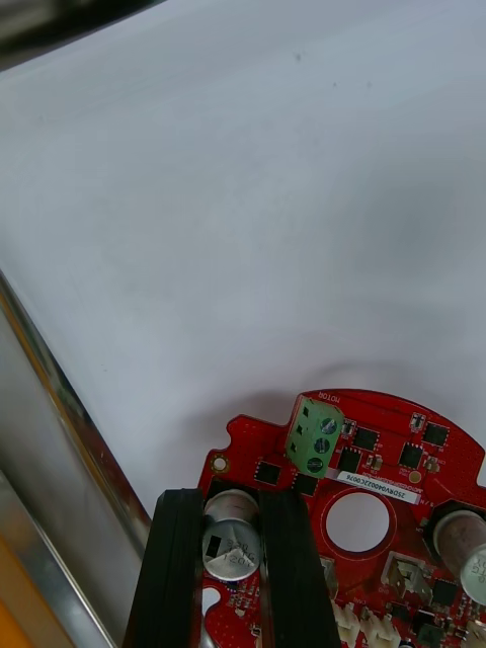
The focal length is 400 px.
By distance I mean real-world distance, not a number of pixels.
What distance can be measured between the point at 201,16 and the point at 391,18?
51 millimetres

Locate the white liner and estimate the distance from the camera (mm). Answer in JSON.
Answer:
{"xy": [254, 204], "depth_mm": 116}

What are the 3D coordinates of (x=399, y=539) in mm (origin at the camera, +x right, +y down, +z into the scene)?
(47, 64, 111)

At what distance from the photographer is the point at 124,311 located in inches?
4.75

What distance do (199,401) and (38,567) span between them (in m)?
0.087

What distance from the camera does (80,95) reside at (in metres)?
0.105

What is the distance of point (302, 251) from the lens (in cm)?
12.0

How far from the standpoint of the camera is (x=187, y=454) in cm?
13.5

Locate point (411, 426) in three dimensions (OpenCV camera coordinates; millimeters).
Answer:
(49, 31, 109)

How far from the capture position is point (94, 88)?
0.344 ft

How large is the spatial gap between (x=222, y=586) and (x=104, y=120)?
0.131 m

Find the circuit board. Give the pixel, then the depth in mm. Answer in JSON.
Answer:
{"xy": [390, 446], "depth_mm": 109}

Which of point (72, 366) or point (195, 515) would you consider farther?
point (72, 366)

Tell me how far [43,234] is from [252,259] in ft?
0.200

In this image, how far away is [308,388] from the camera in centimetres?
13.2

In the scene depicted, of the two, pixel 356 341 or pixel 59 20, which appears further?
pixel 356 341

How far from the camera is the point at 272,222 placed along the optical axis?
0.118m

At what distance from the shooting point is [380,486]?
10.9 centimetres
